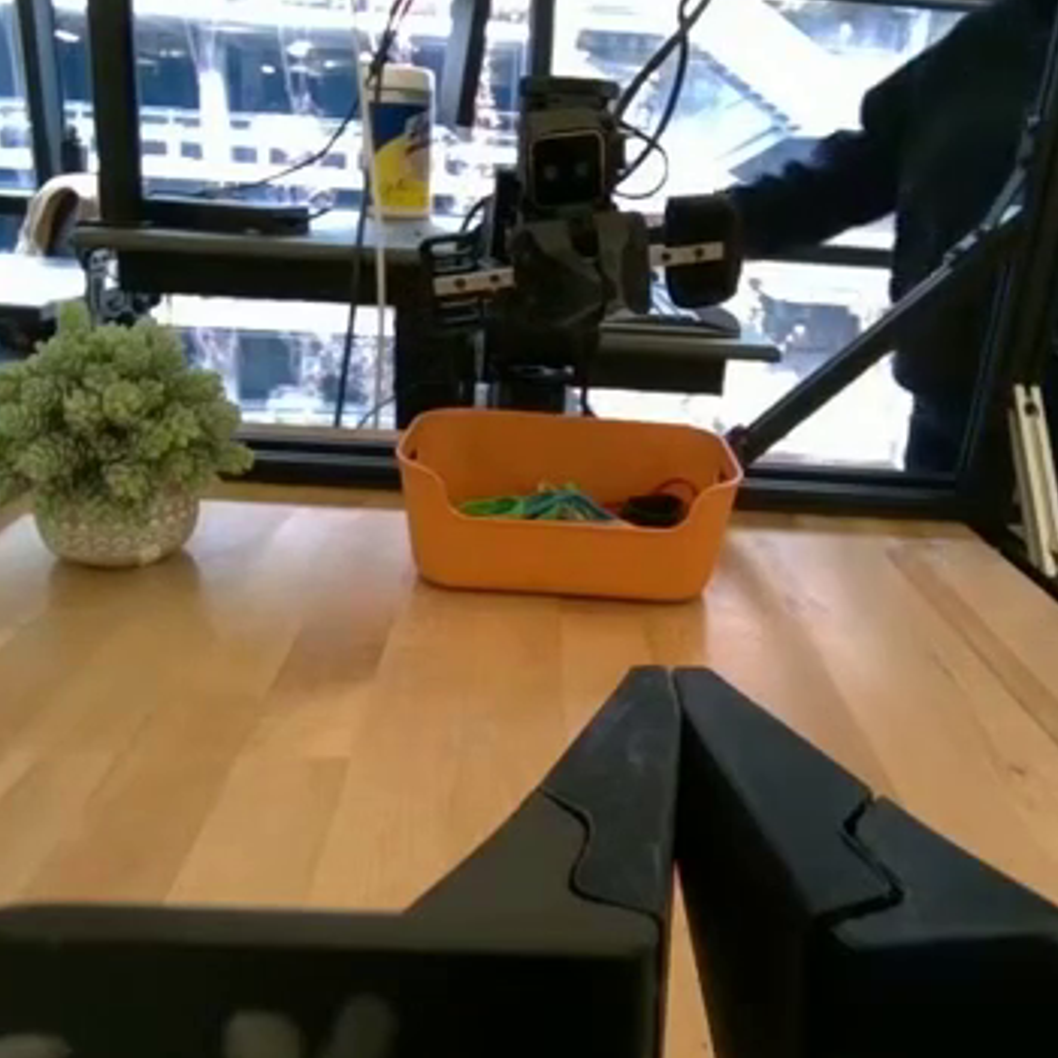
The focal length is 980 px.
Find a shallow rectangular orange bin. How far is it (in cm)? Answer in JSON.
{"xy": [473, 454], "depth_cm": 68.2}
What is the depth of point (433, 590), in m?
0.58
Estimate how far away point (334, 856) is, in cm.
35.7
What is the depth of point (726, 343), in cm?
109.1
